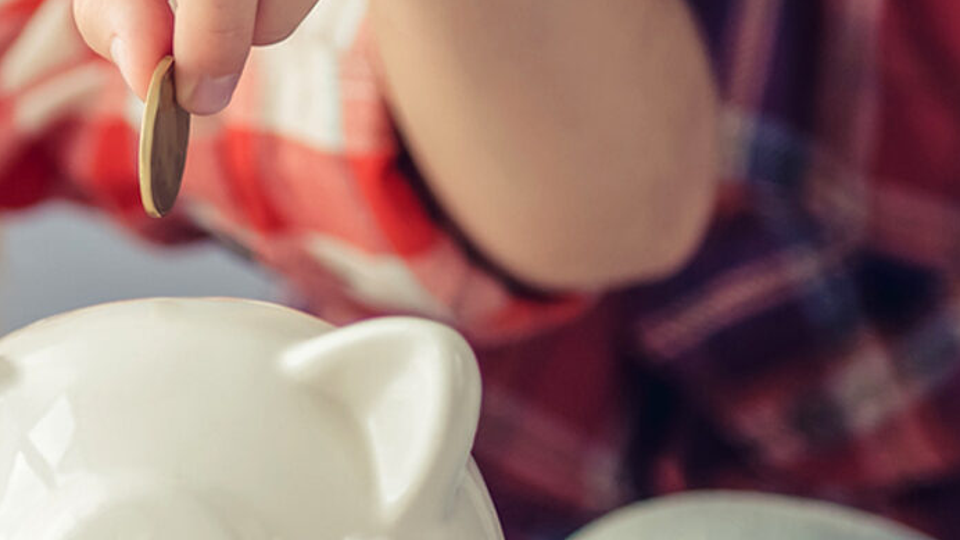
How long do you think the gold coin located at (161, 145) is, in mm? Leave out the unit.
25
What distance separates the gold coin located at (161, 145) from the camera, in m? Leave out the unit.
0.377
